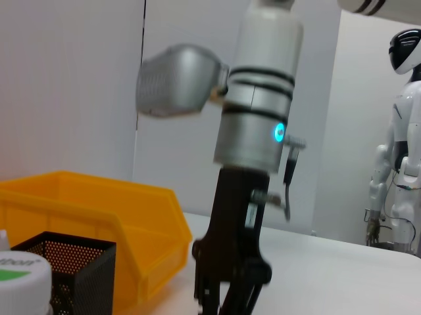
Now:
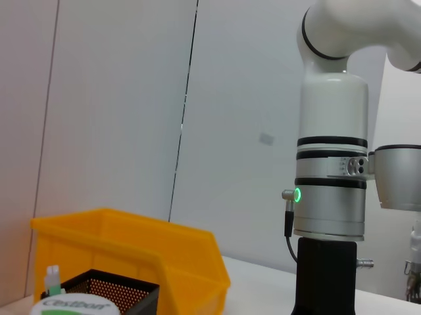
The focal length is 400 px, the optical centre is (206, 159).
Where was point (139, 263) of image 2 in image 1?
[97, 223]
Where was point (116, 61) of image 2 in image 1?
[62, 14]
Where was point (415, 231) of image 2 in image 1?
[373, 180]
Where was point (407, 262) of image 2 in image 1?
[366, 210]
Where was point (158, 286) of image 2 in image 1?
[114, 244]
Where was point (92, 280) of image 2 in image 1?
[47, 242]
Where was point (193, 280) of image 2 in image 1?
[155, 237]
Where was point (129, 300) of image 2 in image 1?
[86, 259]
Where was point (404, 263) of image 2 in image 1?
[364, 211]
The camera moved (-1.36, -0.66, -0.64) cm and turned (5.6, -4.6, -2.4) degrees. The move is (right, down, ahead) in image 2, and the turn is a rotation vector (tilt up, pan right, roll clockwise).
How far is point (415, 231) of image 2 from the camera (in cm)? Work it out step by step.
In image 1: (373, 180)
Lens distortion: small
Without the rotation = (373, 180) rotated by (-5.6, 4.6, 2.4) degrees = (412, 229)
Shift in x = 412 - 415 = -3 px, too small to triangulate
Depth by eye ≈ 220.3 cm
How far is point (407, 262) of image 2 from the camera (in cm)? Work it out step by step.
In image 1: (366, 210)
Lens distortion: small
Without the rotation = (366, 210) rotated by (-5.6, 4.6, 2.4) degrees = (405, 261)
Shift in x = 405 - 407 = -2 px, too small to triangulate
Depth by eye ≈ 234.0 cm
